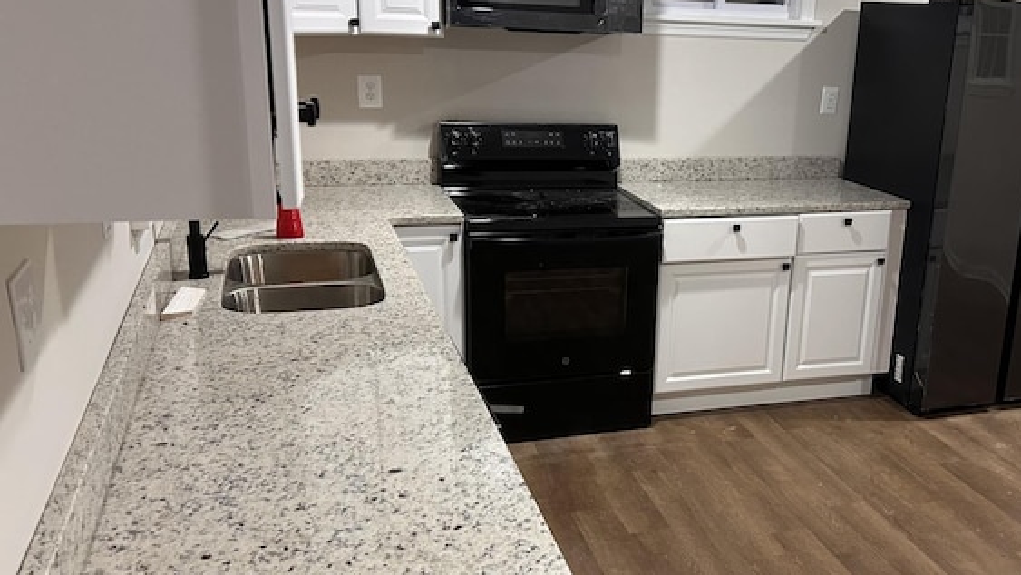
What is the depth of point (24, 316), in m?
0.960
